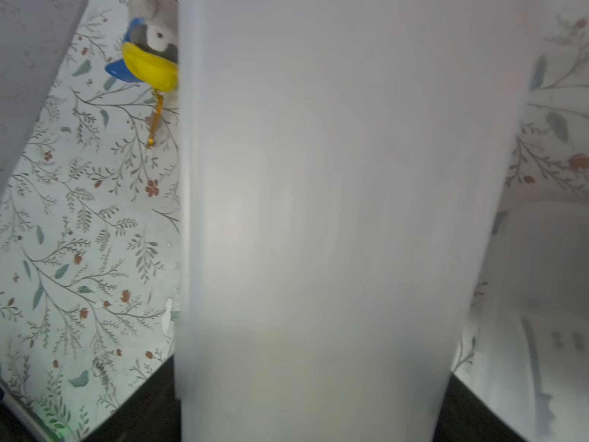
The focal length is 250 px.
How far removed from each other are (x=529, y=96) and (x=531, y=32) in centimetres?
4.8

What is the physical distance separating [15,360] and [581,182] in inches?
21.51

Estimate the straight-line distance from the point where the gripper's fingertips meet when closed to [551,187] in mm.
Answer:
196

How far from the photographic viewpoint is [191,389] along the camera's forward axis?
2.82 inches

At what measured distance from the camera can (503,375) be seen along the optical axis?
6.16 inches

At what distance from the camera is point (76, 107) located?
0.323m

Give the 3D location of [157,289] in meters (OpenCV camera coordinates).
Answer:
(-0.133, 0.062, 0.245)

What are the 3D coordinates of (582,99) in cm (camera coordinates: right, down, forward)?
(19.9, -7.8, 16.3)

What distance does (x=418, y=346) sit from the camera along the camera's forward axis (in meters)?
0.081

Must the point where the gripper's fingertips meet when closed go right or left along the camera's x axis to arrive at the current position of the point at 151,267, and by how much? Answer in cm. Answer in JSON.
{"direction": "left", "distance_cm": 14.6}

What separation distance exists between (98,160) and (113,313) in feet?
0.545

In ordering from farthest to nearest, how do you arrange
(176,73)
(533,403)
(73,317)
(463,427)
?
(73,317), (176,73), (533,403), (463,427)

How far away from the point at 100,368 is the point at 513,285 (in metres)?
0.363

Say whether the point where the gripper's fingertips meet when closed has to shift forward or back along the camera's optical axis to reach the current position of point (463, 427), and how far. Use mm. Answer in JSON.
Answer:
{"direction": "back", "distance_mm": 32}

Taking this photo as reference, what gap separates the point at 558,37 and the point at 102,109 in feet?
1.474

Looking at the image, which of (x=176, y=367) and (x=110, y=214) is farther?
(x=110, y=214)

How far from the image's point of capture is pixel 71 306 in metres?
0.276

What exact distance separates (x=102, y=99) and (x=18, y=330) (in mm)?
270

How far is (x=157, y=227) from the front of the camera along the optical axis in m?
0.256

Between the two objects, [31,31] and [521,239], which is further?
[31,31]

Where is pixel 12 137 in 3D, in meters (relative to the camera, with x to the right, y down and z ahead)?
(-0.418, -0.116, 0.376)

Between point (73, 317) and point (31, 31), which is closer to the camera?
point (73, 317)

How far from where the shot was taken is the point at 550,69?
171mm

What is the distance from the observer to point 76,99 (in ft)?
1.065

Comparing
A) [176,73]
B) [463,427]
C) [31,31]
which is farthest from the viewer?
[31,31]

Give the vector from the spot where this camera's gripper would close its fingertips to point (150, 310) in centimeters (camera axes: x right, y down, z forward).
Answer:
(-14.2, 3.2, 14.8)

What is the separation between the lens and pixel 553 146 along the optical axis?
16.4 cm
